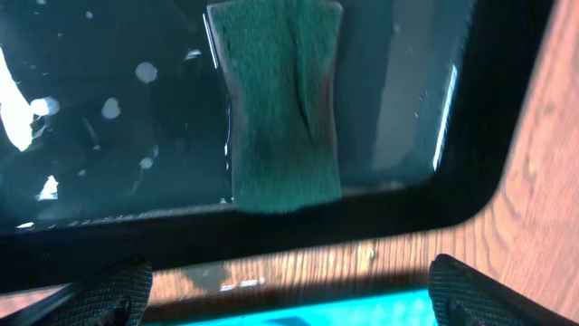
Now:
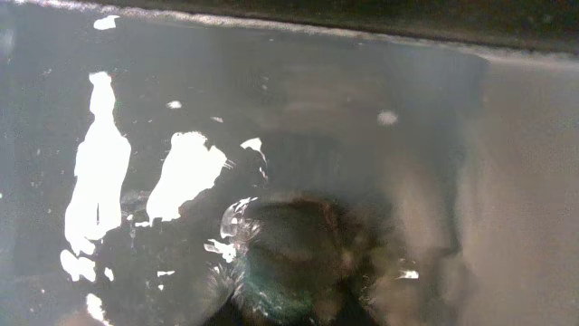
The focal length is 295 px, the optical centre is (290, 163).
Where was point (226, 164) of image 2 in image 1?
out of view
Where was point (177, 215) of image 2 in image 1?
out of view
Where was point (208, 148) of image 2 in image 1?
out of view
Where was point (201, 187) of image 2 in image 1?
out of view
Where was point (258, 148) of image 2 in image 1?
out of view
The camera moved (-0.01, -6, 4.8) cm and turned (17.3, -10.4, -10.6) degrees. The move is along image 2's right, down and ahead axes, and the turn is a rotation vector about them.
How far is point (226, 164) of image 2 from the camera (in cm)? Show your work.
Match in image 1: out of view, so can't triangulate
Depth ≈ 8.7 cm
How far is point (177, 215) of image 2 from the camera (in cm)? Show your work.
Match in image 1: out of view, so can't triangulate
Depth ≈ 8.9 cm
